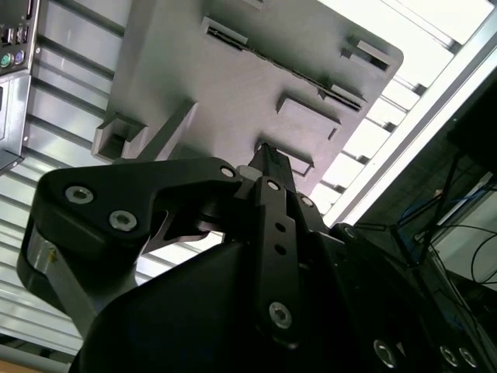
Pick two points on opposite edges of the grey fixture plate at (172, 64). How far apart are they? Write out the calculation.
True size ≈ 21.9 cm
Opposite edges: (123, 46), (367, 111)
Apparent size = √((367 - 123)² + (111 - 46)²) = 253 px
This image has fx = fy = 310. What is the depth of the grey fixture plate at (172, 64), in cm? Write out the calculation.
Depth = focal length × true size / apparent size = 310 × 21.9 / 253 = 26.8 cm
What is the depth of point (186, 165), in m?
0.109
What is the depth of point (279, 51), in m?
0.252
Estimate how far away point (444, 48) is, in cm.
25.0
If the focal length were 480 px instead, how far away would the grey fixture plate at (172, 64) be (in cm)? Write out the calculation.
Depth = focal length × true size / apparent size = 480 × 21.9 / 253 = 41.5 cm
